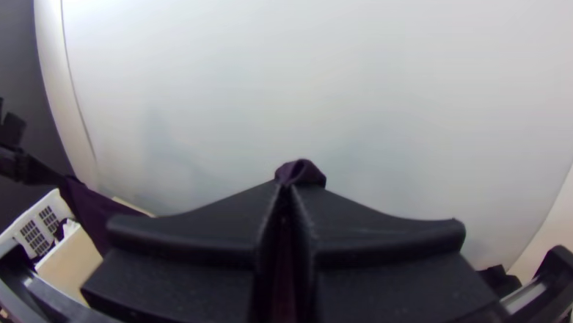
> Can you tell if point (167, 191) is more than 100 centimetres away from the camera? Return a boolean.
False
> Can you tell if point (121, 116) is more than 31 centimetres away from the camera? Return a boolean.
True
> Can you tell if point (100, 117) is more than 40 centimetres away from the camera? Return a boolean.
True
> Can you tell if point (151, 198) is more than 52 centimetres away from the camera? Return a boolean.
True
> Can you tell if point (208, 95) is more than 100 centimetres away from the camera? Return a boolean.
False
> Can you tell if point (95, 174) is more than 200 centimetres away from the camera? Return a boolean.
False
